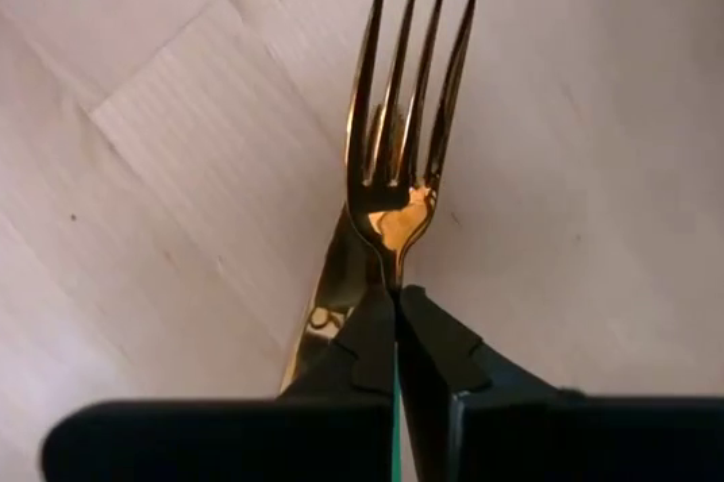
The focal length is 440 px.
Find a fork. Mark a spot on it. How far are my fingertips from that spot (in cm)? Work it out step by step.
Where the fingertips would meet: at (391, 314), depth: about 10.9 cm
Fork: at (391, 196), depth: about 10.8 cm
Ahead = object depth - fingertip depth = 10.8 - 10.9 = -0.1 cm
Right of the fingertips: about 0.0 cm
Down from the fingertips: about -2.9 cm
Straight-line distance = sqrt(ahead^2 + right^2 + down^2) = sqrt((-0.1)^2 + 0.0^2 + (-2.9)^2) = 2.9 cm
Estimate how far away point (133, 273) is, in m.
0.122
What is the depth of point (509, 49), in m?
0.105
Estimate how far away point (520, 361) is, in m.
0.123
